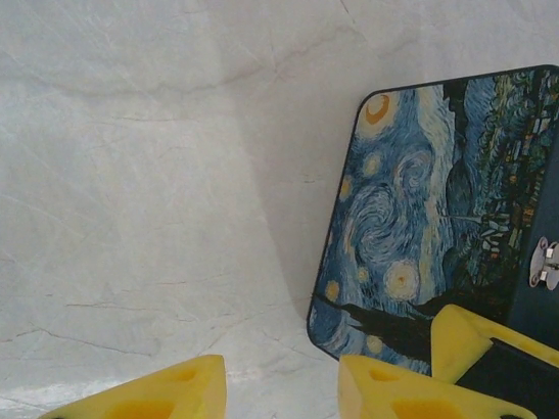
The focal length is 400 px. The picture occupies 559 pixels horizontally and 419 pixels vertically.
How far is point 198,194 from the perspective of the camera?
229mm

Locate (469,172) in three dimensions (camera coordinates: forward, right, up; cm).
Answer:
(19.9, 9.4, 1.8)

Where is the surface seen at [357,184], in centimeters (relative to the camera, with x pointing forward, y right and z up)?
(26.2, 5.1, 1.6)

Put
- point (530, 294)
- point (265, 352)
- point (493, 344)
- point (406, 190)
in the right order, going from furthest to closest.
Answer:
1. point (265, 352)
2. point (406, 190)
3. point (530, 294)
4. point (493, 344)

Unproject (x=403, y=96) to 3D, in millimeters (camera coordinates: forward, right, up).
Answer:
(247, 75, 69)

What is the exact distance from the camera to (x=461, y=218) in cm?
19.7

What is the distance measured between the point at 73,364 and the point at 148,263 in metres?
0.064

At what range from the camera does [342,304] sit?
0.250 metres

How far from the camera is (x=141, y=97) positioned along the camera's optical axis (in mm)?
208

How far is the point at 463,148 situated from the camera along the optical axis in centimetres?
20.4

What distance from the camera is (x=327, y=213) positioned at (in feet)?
0.909

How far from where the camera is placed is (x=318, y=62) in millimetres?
260

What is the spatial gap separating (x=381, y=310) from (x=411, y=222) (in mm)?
52

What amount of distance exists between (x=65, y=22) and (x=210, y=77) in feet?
0.238

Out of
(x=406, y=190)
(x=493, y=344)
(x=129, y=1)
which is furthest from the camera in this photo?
(x=406, y=190)

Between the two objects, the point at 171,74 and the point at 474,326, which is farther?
the point at 171,74

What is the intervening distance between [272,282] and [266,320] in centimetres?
2.6

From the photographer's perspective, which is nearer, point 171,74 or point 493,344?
point 493,344

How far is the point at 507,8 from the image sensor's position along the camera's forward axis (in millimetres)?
351

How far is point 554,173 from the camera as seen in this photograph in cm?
17.3

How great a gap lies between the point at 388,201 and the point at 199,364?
0.179m

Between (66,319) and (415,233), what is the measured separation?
0.188 metres

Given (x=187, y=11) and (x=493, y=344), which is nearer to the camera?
(x=493, y=344)
